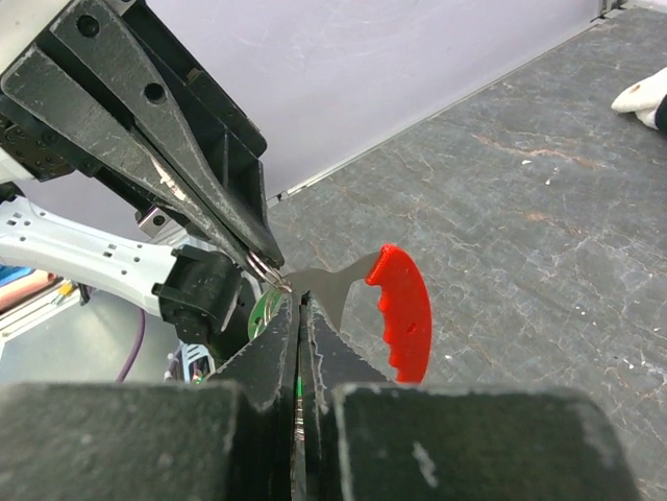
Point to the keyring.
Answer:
[268, 269]

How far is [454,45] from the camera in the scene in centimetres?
74.9

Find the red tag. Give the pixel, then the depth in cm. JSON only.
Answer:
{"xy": [401, 314], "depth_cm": 21.3}

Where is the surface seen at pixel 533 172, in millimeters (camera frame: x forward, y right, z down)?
(574, 246, -96)

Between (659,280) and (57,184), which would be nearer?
(659,280)

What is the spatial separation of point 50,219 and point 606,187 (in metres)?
0.603

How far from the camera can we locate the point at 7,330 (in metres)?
0.758

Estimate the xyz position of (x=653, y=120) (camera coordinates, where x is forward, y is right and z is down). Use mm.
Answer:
(531, 362, -147)

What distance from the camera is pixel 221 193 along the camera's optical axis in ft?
0.545

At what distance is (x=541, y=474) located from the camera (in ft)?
0.100

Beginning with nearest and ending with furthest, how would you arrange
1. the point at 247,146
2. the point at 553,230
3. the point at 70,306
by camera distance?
the point at 247,146 → the point at 553,230 → the point at 70,306

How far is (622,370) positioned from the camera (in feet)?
1.300

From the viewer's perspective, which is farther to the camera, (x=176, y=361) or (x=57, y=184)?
(x=57, y=184)

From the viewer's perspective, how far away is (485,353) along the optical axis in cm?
44.6

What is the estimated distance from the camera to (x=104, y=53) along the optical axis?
0.162m

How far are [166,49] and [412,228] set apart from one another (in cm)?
43.0

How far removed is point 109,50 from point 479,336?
0.408 meters

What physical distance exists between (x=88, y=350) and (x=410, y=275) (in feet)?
2.026

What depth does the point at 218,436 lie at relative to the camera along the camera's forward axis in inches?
1.26
